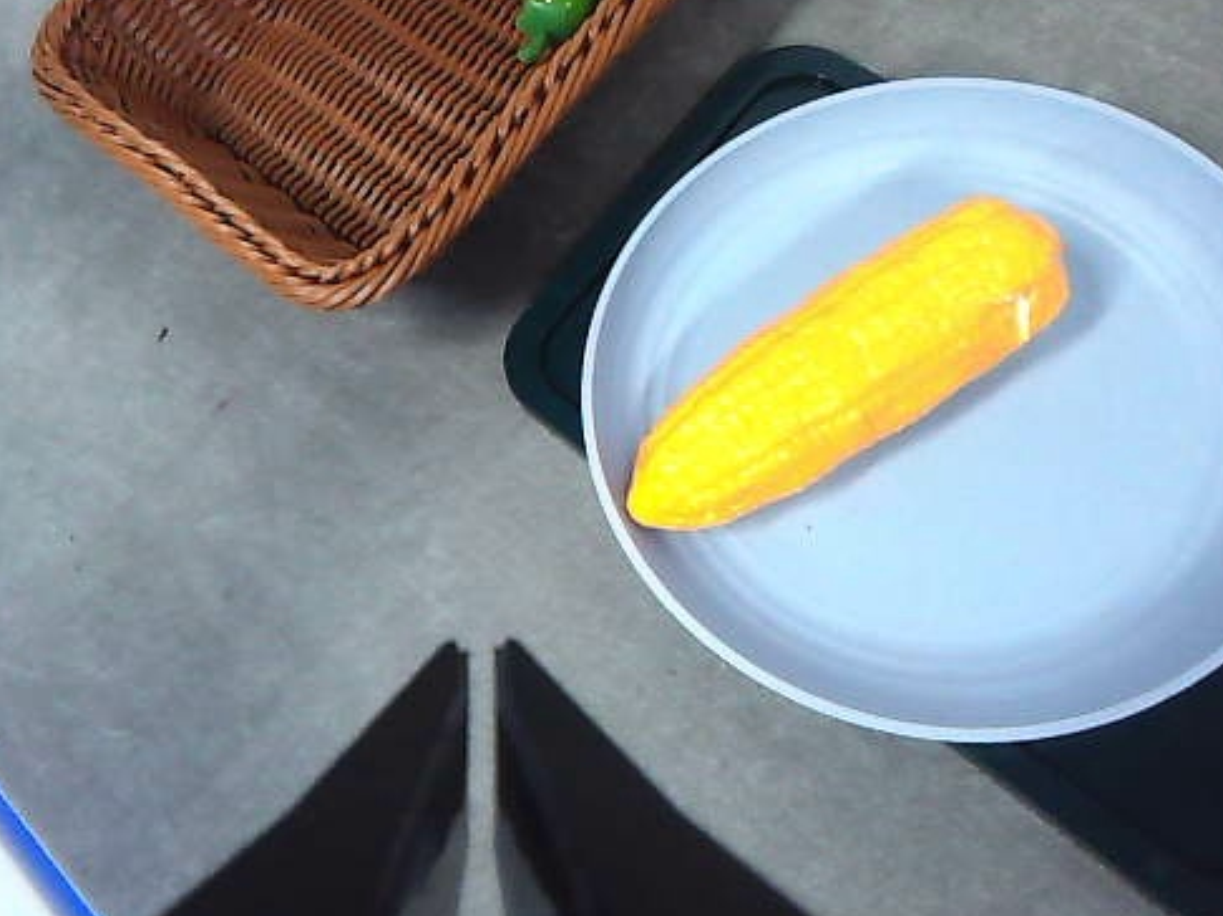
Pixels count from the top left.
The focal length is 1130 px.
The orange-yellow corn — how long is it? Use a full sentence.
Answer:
The actual length of the orange-yellow corn is close to 13.9 cm.
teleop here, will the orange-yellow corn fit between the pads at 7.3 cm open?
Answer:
Yes.
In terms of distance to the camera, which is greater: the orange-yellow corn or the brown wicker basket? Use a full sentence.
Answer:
As for the orange-yellow corn and the brown wicker basket, the farther away is the brown wicker basket.
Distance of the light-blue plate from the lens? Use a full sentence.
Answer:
The light-blue plate appears at a camera distance of 30.9 cm.
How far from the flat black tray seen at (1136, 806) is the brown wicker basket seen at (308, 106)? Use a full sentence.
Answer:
Between the brown wicker basket and the flat black tray, the distance is 35.2 cm.
